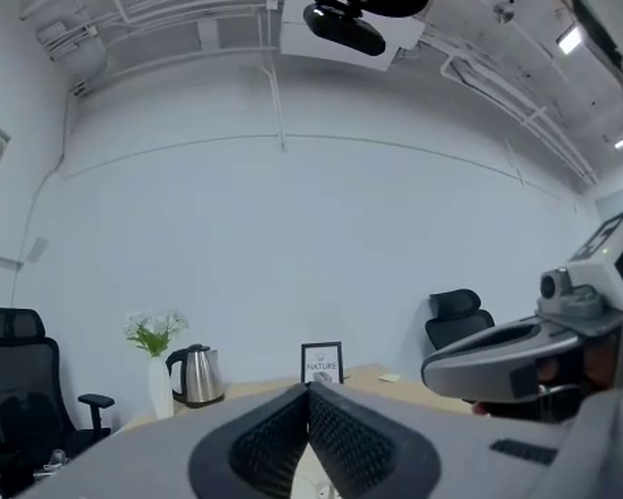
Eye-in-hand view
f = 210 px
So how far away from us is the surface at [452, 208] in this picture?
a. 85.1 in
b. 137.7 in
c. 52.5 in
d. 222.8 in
c
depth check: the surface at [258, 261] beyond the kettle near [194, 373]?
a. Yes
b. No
a
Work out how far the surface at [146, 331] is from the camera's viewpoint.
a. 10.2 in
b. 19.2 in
b
